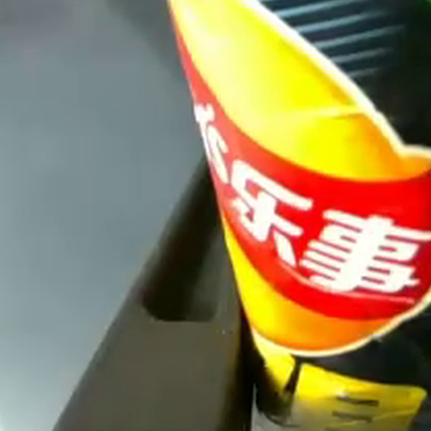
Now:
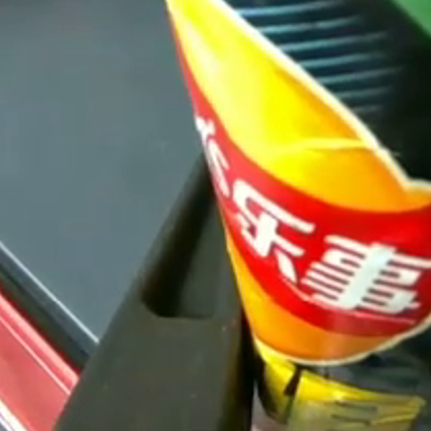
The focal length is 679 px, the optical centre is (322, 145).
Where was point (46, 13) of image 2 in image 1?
[17, 31]
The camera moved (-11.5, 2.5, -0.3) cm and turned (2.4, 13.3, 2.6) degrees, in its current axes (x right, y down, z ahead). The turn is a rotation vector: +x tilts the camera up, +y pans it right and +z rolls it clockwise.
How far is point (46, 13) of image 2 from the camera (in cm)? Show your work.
In image 1: (17, 31)
Lens distortion: small
With the camera's turn undone = (17, 31) rotated by (-2.4, -13.3, -2.6) degrees = (-201, 65)
Disparity in x = -201 - 46 = -247 px
Pixels from centre = -201 - 322 = -523 px
Depth = (focal length * move right - pixels from centre * move ahead) / disparity = (679 * (-11.5) - (-523) * (-0.3)) / (-247) = (-7808.5 - 156.9) / (-247) = -7965.4 / (-247) = 32.2 cm
